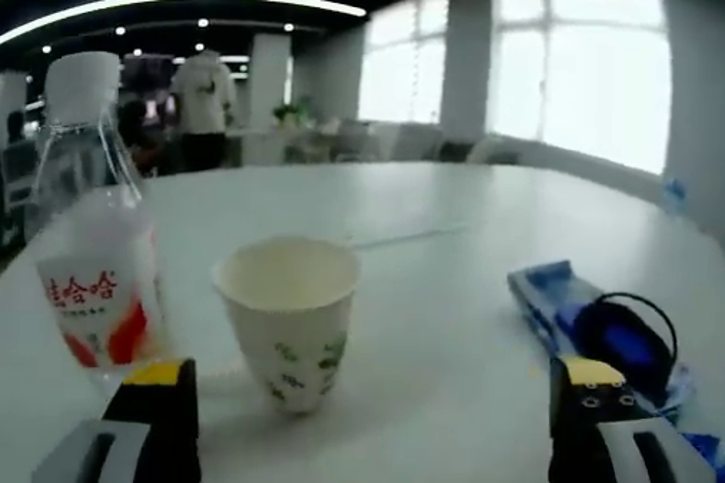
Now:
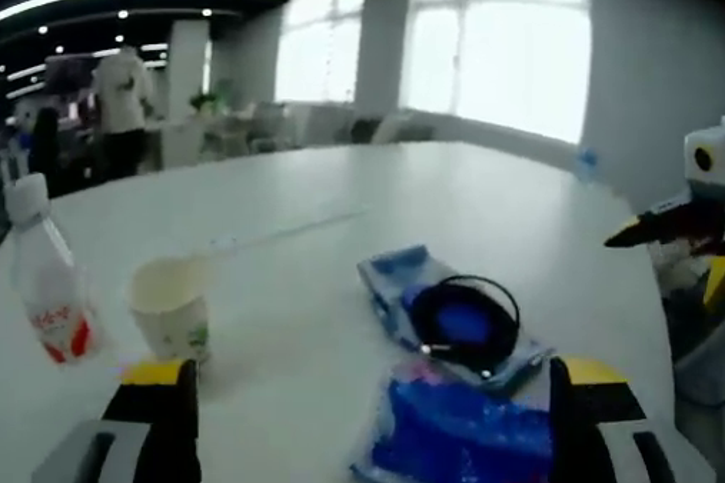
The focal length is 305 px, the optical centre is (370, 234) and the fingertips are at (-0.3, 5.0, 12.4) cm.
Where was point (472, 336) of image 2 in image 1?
[639, 360]
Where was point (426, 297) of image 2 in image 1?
[586, 316]
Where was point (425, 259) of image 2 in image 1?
[570, 276]
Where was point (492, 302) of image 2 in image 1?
[646, 326]
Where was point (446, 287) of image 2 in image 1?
[604, 306]
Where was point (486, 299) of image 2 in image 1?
[642, 322]
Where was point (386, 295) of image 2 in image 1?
[545, 311]
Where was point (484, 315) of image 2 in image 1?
[643, 338]
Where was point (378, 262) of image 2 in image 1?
[534, 274]
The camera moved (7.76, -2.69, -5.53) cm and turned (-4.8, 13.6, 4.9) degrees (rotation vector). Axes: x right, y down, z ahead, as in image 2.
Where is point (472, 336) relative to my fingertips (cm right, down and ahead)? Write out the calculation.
Match in image 1: (639, 360)
Lens distortion: too large to triangulate
Depth ≈ 25.4 cm
Right of the camera ≈ 9.3 cm
Down from the camera ≈ 9.3 cm
Offset = (right, down, depth) - fingertips = (9.3, 9.3, 25.4) - (-0.3, 5.0, 12.4) = (9.6, 4.3, 13.0) cm
Is that point where the fingertips would close? no
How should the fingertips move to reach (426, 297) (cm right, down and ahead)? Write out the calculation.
Match in image 1: (586, 316)
Lens distortion: too large to triangulate
Depth ≈ 29.4 cm
Right of the camera ≈ 5.6 cm
Down from the camera ≈ 6.3 cm
Offset = (right, down, depth) - fingertips = (5.6, 6.3, 29.4) - (-0.3, 5.0, 12.4) = (5.9, 1.3, 17.0) cm
Is that point where the fingertips would close? no
